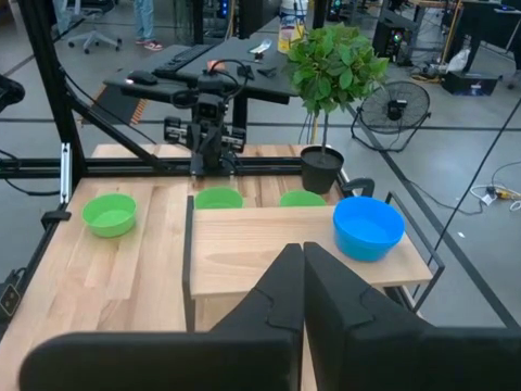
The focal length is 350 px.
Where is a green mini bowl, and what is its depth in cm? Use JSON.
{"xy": [297, 197], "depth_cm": 90.8}
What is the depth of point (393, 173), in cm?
266.1
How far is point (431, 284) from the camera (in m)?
0.584
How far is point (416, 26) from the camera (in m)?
4.846
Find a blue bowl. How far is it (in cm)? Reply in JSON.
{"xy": [367, 221], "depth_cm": 64.6}
